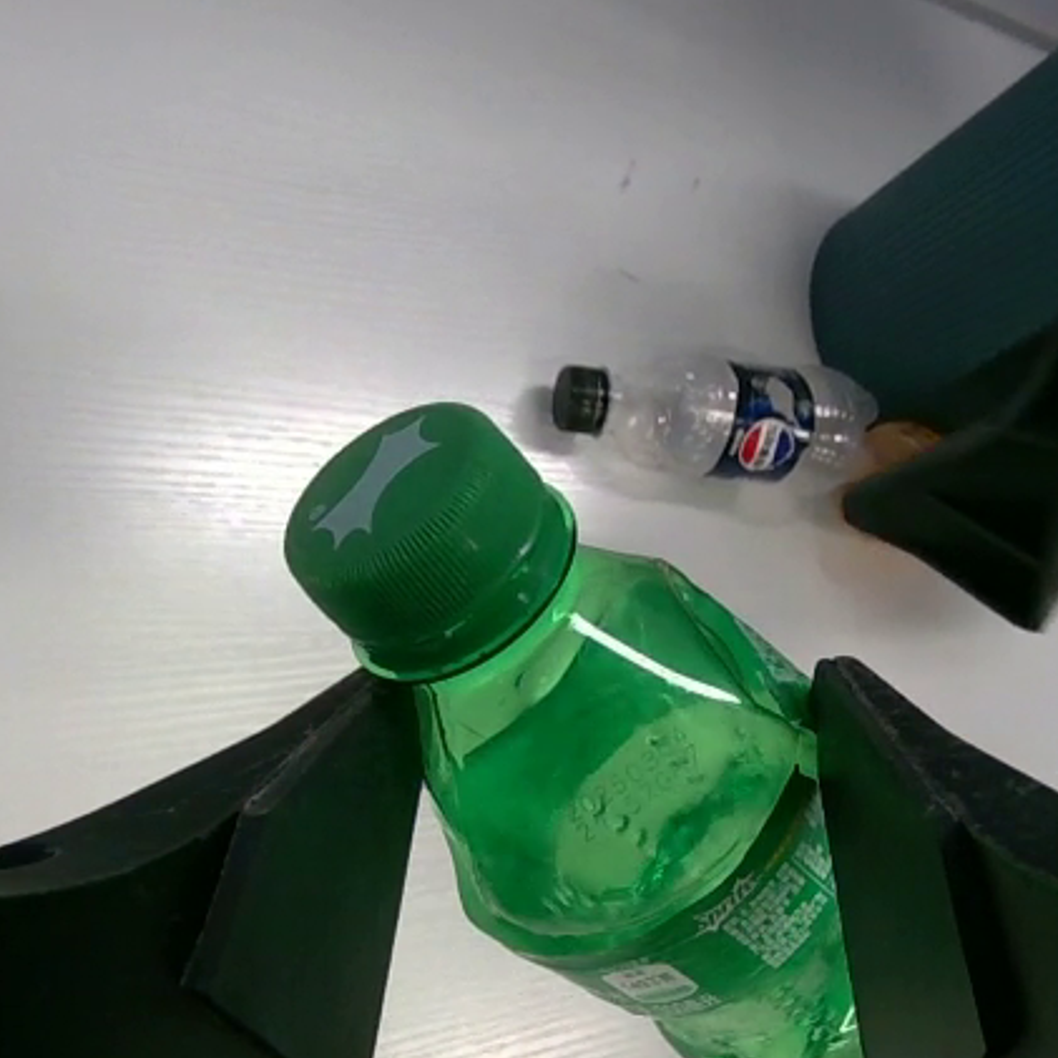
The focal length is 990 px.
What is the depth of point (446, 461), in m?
0.119
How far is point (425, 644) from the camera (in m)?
0.119
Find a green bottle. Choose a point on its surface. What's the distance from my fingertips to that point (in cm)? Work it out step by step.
Where the fingertips would meet: at (621, 674), depth: about 14.9 cm
Green bottle: at (606, 807), depth: about 12.9 cm
Forward = object depth - fingertip depth = 12.9 - 14.9 = -2.0 cm
Right of the fingertips: about -0.1 cm
Down from the fingertips: about 1.5 cm
Distance = sqrt(forward^2 + right^2 + down^2) = sqrt((-2.0)^2 + (-0.1)^2 + 1.5^2) = 2.5 cm
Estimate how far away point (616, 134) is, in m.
0.496
